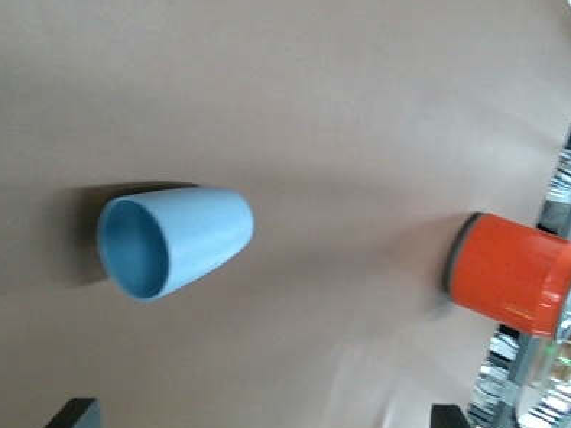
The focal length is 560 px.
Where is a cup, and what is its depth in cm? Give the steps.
Location: (146, 245)
Edges: (100, 254), (252, 230)
Size in the image = √((252 - 100)² + (254 - 230)²) = 154 px
True size ≈ 11.9 cm
Depth = focal length × true size / size in the image = 560 × 11.9 / 154 = 43.3 cm
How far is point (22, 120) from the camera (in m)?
0.346
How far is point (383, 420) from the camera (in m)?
1.002
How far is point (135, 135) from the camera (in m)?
0.414
